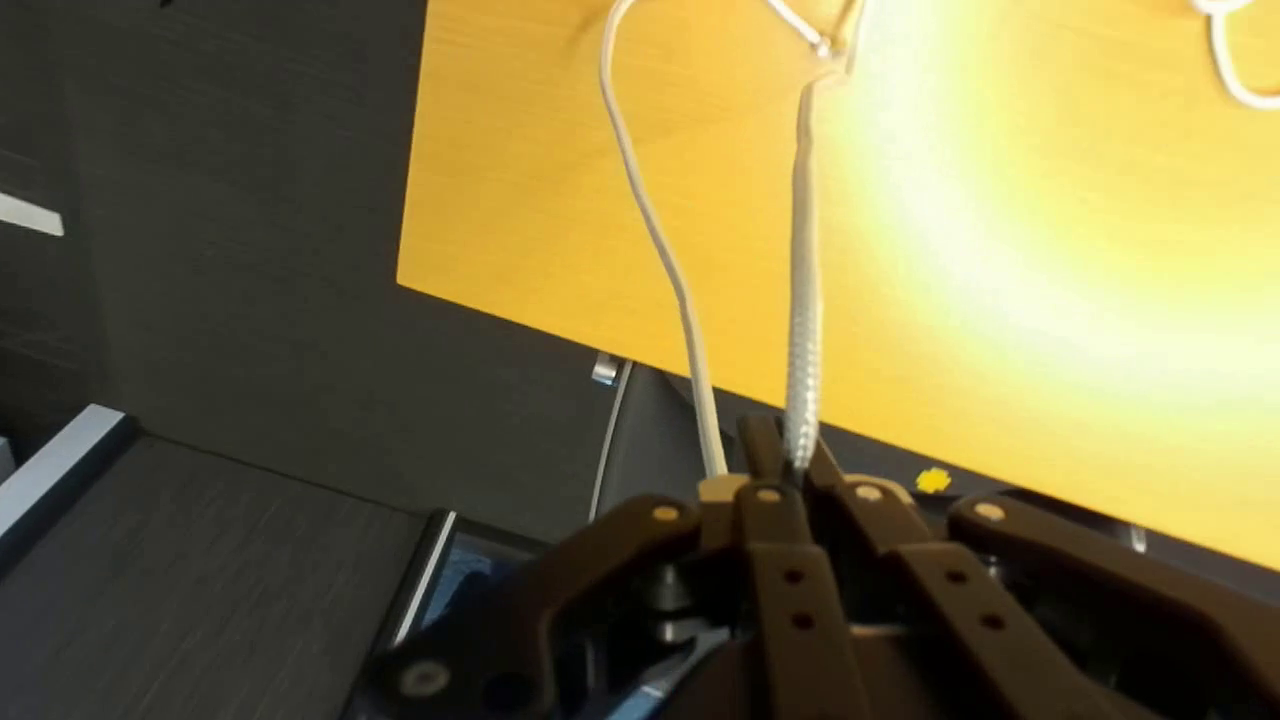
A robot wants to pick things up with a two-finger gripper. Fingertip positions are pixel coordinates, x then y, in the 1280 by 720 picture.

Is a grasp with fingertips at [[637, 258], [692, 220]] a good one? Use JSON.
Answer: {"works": true}

